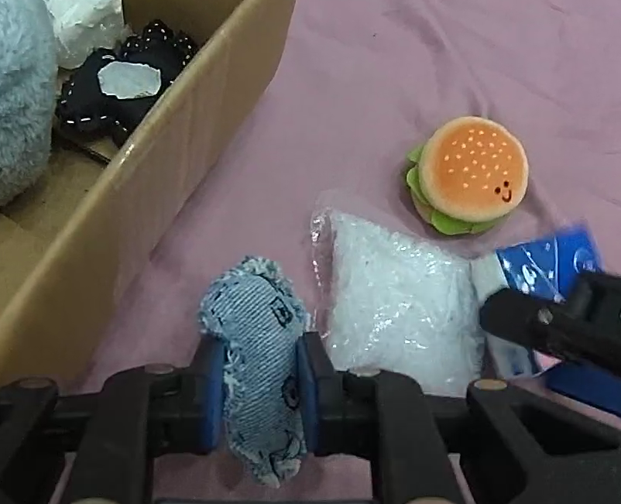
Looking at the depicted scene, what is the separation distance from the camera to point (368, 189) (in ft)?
0.854

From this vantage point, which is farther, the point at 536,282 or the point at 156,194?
the point at 536,282

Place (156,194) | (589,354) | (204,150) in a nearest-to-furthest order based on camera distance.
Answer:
(589,354)
(156,194)
(204,150)

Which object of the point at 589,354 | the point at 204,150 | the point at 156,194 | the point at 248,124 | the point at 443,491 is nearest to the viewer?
the point at 443,491

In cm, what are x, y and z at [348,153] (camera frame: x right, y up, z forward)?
(1.8, 4.5, 26.6)

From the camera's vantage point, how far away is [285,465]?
0.145m

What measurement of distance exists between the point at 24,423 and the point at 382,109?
9.35 inches

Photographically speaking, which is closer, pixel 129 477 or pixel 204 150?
pixel 129 477

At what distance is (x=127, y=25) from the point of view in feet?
0.789

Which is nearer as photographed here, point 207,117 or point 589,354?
point 589,354

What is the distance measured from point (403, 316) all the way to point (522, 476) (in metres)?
0.145

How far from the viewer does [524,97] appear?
0.317 m

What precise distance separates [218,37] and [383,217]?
0.408 ft

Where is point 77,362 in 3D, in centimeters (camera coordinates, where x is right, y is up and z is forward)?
(-7.6, -3.8, 17.7)

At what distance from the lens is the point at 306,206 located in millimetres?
249

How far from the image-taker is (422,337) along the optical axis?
0.213 m

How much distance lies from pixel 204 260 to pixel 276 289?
79mm

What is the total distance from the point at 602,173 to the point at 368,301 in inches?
7.32

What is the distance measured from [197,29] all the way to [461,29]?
0.172 m

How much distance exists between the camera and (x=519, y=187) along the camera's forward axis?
253 millimetres

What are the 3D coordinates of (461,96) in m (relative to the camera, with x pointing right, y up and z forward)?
(0.082, 0.082, 0.294)

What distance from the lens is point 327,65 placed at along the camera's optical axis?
0.933 feet

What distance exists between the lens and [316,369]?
121mm
